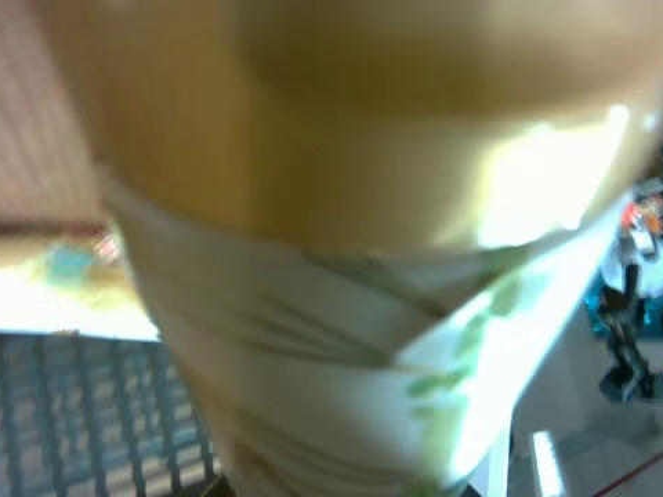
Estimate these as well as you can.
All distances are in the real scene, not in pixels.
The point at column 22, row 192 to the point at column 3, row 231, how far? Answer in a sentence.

From the point at column 22, row 192 to the point at column 3, row 231 it is 62 mm.

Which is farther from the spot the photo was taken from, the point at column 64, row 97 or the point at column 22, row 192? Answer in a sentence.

From the camera's viewpoint, the farther of the point at column 64, row 97 and the point at column 22, row 192 is the point at column 22, row 192.

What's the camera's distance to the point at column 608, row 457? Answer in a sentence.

The estimated depth of the point at column 608, row 457 from the camera is 2197 mm.

